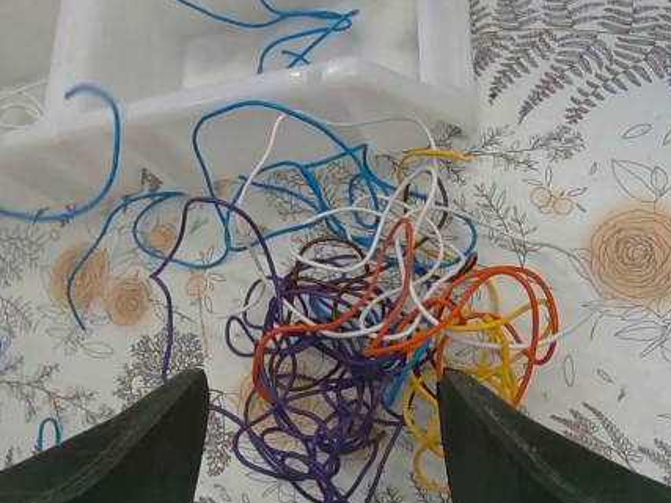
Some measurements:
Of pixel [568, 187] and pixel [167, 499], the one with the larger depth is pixel [568, 187].
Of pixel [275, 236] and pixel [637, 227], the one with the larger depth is pixel [275, 236].
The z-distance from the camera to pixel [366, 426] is 259 mm.
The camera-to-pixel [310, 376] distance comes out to 283 mm.
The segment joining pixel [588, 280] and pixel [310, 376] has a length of 129 mm.
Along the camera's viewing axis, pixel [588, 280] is 260 mm out.
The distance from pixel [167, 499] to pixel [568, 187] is 228 mm.
